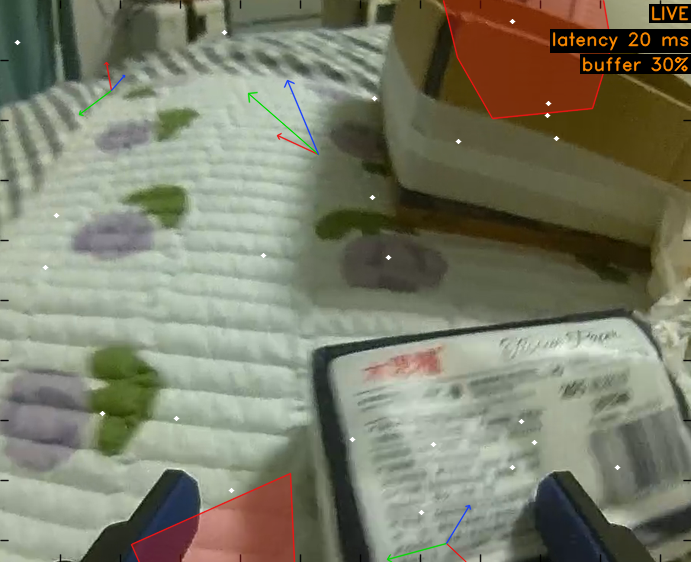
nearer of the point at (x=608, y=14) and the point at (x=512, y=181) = The point at (x=512, y=181).
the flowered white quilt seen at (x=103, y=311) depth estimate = 7.2 in.
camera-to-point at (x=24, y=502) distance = 4.9 in.
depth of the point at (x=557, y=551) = 3.1 in.
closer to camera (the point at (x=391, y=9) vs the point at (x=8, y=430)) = The point at (x=8, y=430).
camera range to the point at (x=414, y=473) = 3.9 in.
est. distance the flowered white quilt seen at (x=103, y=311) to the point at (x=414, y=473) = 5.9 in.
